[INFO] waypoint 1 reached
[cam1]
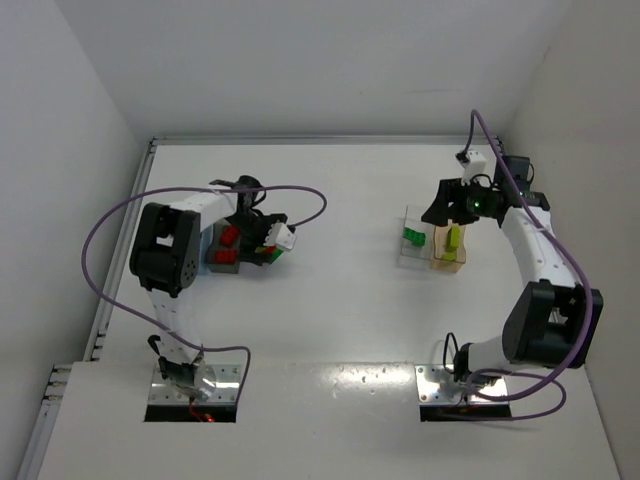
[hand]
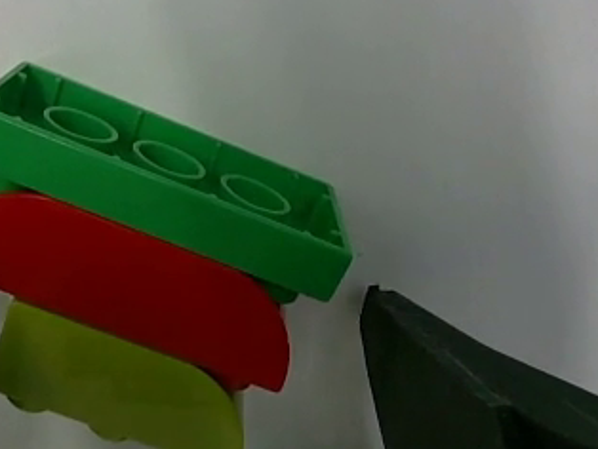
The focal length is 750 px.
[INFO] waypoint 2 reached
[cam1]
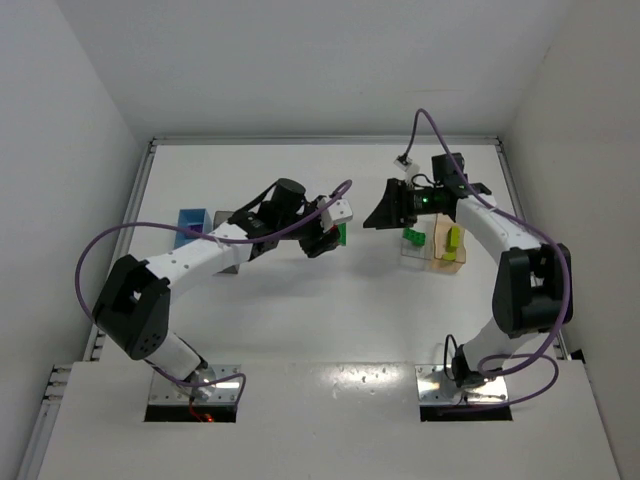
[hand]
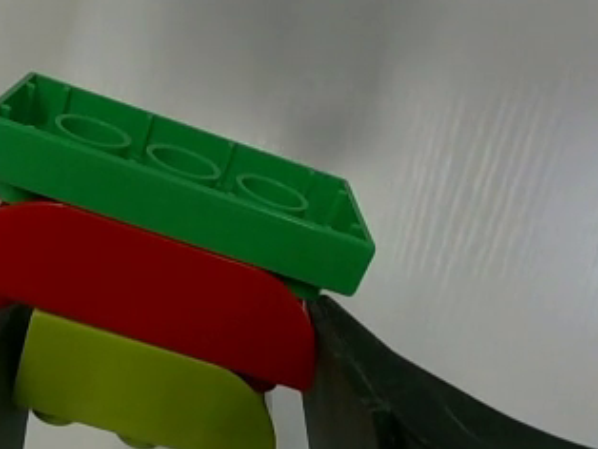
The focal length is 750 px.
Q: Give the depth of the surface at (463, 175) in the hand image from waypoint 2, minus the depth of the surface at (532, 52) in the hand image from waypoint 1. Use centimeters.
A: 16 cm
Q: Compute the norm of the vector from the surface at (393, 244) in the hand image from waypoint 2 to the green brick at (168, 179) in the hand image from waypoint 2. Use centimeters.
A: 19 cm
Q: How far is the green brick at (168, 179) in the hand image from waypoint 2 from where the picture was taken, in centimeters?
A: 11 cm
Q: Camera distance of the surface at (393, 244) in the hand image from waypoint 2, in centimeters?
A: 29 cm
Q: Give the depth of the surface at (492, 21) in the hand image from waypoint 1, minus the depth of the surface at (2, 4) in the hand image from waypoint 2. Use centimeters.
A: -17 cm
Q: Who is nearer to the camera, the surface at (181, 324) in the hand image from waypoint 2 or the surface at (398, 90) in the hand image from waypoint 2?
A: the surface at (181, 324) in the hand image from waypoint 2
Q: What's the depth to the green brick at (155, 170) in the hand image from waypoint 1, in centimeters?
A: 12 cm
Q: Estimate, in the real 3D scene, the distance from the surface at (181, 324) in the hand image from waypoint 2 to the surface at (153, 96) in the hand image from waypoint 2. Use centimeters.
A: 20 cm
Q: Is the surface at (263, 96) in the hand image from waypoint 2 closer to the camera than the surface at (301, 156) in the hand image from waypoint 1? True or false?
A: false
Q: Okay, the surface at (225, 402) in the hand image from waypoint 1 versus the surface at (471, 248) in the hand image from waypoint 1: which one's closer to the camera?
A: the surface at (225, 402) in the hand image from waypoint 1
